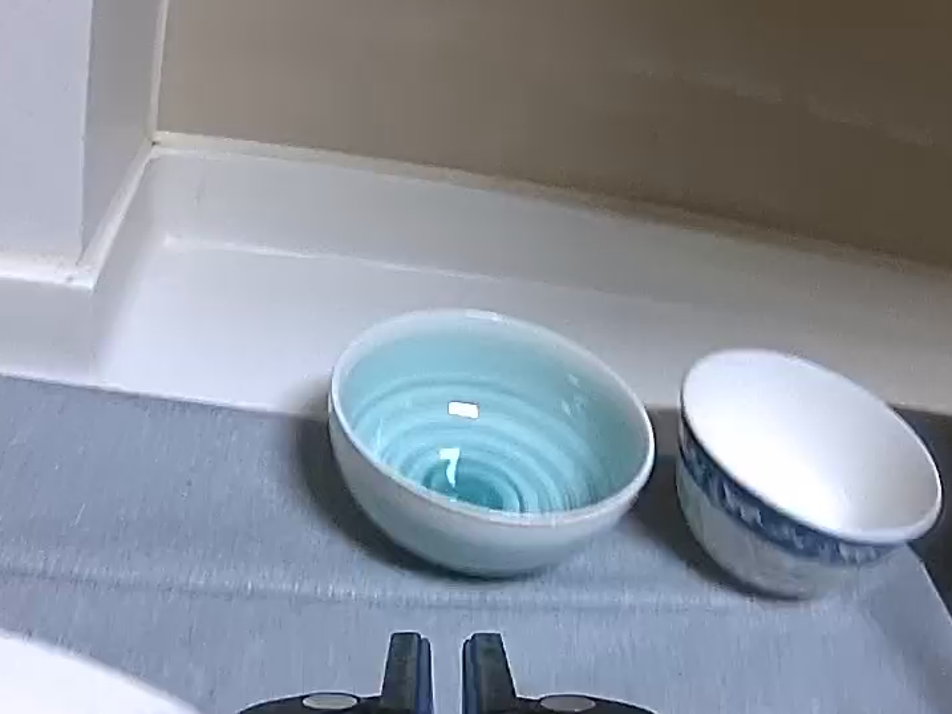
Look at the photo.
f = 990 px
(1) Quick one: depth of the teal bowl at column 490, row 441?
A: 15.7 in B: 31.6 in C: 7.8 in D: 3.9 in
Solution: A: 15.7 in
(2) Can I get the width of the teal bowl at column 490, row 441?
A: 1.3 in B: 8.8 in C: 4.7 in D: 2.5 in
Solution: C: 4.7 in
(3) how far apart the teal bowl at column 490, row 441 and the blue-patterned white bowl at column 806, row 473
A: 5.6 in B: 1.9 in C: 1.1 in D: 3.2 in
Solution: A: 5.6 in
